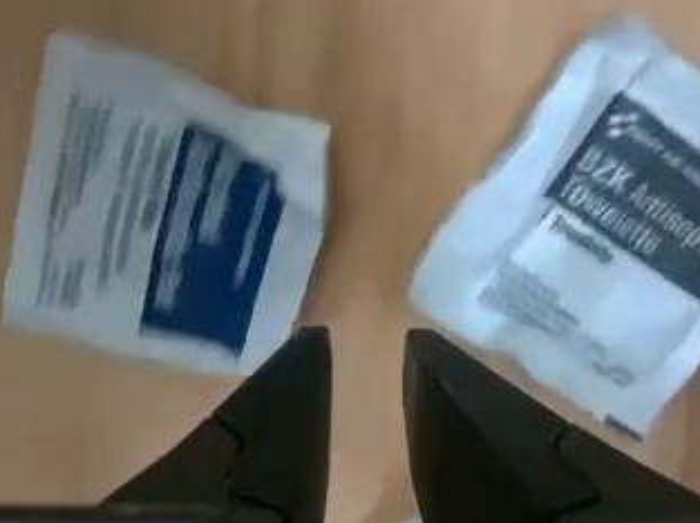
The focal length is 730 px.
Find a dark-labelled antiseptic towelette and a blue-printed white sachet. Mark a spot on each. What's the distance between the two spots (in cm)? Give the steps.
Dark-labelled antiseptic towelette: at (631, 231), depth ≈ 11.9 cm
Blue-printed white sachet: at (159, 231), depth ≈ 11.6 cm
Offset across the image ≈ 7.7 cm
Depth offset = 11.9 - 11.6 = 0.3 cm
Straight-line distance = √(offset across the image² + depth offset²) = √(7.7² + 0.3²) = 7.7 cm
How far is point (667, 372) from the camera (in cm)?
12.6
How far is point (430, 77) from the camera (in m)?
0.114
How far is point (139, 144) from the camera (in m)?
0.113
